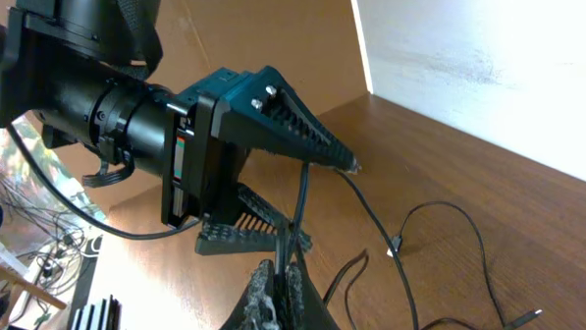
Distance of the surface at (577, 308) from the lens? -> I'd say 34.9 cm.
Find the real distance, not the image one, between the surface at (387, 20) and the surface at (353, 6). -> Around 12.9 cm, point to point.
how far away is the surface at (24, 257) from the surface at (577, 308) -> Best guess: 284.9 cm.
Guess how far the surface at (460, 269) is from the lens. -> 42.1 cm from the camera.
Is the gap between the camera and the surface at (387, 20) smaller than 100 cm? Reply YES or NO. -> YES
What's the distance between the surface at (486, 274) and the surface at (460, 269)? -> Around 2.9 cm.
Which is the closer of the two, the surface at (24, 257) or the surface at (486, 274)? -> It looks like the surface at (486, 274) is nearer.
